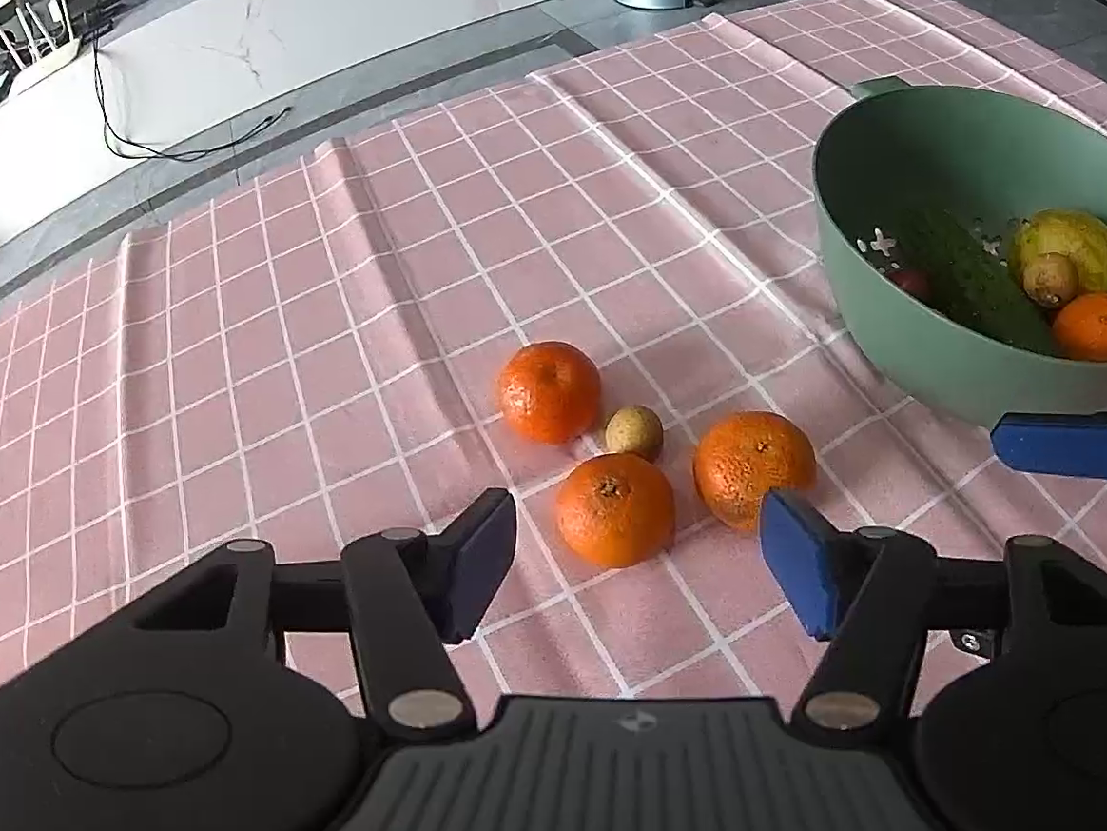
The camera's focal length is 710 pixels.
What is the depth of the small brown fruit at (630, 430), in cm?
28.4
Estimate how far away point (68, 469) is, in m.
0.297
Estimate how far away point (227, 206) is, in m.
0.444
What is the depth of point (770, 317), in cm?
34.2
